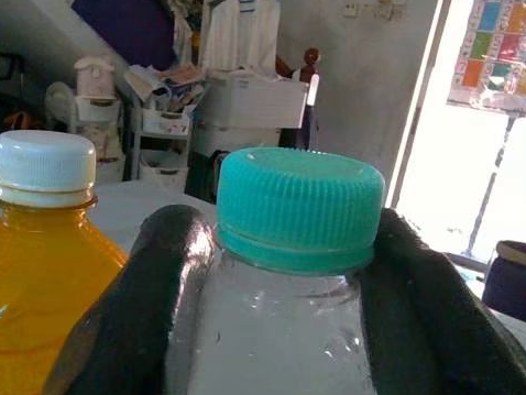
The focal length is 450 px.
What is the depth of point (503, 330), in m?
0.064
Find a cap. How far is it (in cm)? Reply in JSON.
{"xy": [302, 207], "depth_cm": 7.0}
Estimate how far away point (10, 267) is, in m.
0.134
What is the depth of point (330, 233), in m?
0.071
